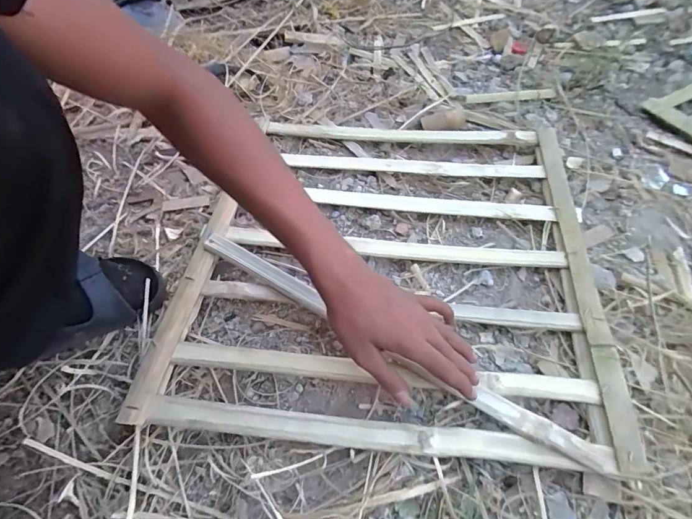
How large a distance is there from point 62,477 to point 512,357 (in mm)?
492

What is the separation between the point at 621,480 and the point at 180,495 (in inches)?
16.67

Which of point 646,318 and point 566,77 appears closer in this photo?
point 646,318

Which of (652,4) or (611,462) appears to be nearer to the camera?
(611,462)

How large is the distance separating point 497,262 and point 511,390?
0.166 meters

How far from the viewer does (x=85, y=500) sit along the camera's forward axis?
0.381m

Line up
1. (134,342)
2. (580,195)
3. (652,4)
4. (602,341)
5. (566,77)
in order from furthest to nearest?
1. (652,4)
2. (566,77)
3. (580,195)
4. (134,342)
5. (602,341)

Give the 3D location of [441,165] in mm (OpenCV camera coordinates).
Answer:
(146, -143, 595)

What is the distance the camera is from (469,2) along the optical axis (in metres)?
0.864

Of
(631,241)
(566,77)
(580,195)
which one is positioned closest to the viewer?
(631,241)

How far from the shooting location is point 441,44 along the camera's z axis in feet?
2.624

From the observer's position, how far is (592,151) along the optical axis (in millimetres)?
658

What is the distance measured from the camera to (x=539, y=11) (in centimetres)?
87.7

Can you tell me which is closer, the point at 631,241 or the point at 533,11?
the point at 631,241

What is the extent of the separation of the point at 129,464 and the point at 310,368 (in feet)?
0.670

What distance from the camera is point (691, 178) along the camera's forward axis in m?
0.615

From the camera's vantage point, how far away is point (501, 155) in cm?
64.6

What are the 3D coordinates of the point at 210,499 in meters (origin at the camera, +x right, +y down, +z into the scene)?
(-0.135, 0.240, 0.391)

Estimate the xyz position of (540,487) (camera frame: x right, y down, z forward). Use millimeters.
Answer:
(190, 223, 375)

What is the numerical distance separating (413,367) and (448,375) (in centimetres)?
7.0

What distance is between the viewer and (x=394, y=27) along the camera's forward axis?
82.2 cm

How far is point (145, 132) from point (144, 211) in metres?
0.156

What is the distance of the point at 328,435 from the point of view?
0.386 m
